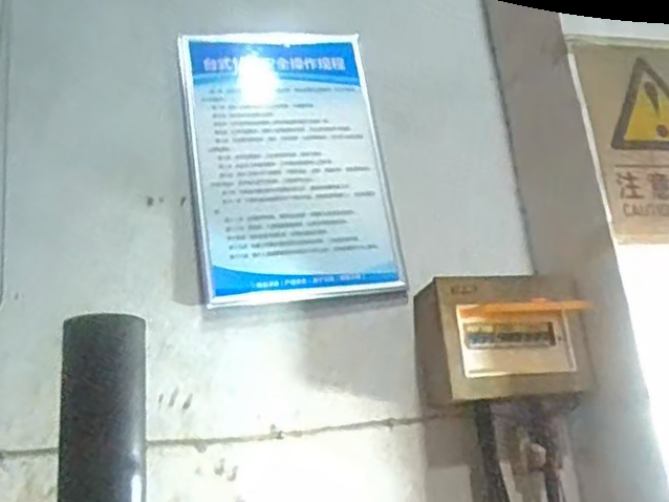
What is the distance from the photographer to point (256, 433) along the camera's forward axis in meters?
1.31

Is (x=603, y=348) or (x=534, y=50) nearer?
(x=603, y=348)

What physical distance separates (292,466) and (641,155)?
2.948 ft

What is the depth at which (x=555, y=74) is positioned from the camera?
142.4 centimetres

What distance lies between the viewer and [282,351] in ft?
4.46

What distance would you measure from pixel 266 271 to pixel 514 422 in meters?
0.57

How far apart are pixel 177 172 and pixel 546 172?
78.8cm

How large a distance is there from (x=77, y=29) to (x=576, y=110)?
1036 mm

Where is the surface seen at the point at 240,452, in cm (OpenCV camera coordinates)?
(-17.5, 37.5, 128.7)

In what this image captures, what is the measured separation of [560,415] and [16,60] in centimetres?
126.6

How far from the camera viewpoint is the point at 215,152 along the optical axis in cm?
145.8

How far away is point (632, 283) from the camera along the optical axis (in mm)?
1235

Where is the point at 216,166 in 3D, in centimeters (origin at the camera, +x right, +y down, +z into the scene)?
(-24.8, -17.7, 144.5)

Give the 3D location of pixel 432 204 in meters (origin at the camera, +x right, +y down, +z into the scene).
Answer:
(0.218, -0.104, 1.532)

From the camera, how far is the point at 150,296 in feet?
4.35

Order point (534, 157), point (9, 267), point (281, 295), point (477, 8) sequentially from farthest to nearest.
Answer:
point (477, 8), point (534, 157), point (281, 295), point (9, 267)

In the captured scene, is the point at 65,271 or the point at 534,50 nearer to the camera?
the point at 65,271

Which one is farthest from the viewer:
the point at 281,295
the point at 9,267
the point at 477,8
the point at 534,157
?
the point at 477,8

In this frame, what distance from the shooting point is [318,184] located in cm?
147.1

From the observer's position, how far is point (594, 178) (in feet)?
4.33

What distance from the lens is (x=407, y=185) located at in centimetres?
152.6

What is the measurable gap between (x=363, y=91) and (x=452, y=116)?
0.22 meters

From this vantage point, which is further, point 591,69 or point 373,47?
point 373,47
